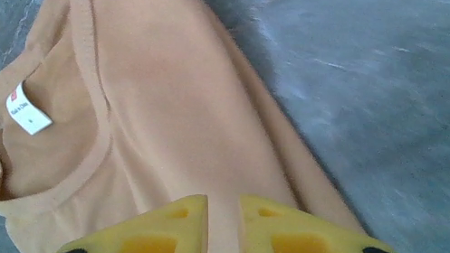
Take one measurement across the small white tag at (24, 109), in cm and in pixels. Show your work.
True size ≈ 3.0 cm
Edge pixels: (11, 93), (40, 130)
Size in pixels = sqrt((40 - 11)^2 + (130 - 93)^2) = 47 px
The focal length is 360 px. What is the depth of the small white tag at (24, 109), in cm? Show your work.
Distance from the camera = focal length * true size / size in pixels = 360 * 3.0 / 47 = 23.0 cm
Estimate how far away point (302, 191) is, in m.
0.16
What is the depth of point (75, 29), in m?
0.19
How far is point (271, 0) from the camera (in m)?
0.17
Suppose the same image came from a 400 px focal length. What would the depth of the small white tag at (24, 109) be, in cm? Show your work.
Distance from the camera = focal length * true size / size in pixels = 400 * 3.0 / 47 = 25.5 cm
